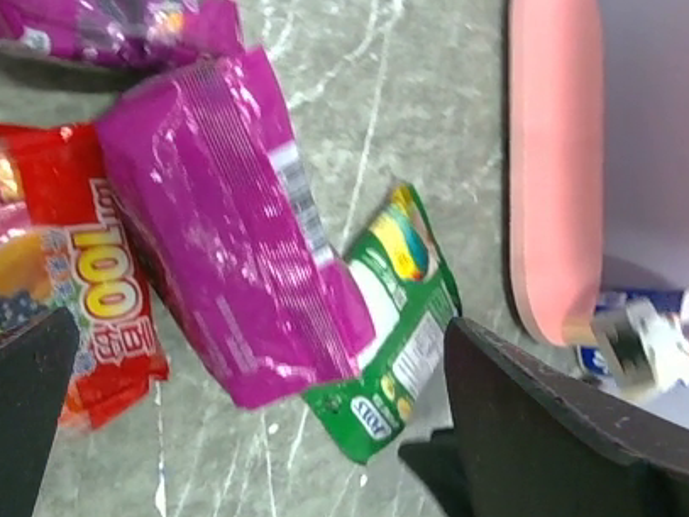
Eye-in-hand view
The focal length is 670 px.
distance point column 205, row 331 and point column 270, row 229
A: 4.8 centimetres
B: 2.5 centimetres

A

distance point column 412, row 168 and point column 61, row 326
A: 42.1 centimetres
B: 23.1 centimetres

A

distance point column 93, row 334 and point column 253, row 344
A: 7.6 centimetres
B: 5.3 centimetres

A

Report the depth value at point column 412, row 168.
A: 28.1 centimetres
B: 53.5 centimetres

B

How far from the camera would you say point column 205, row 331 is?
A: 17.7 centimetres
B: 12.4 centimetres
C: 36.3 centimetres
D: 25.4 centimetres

D

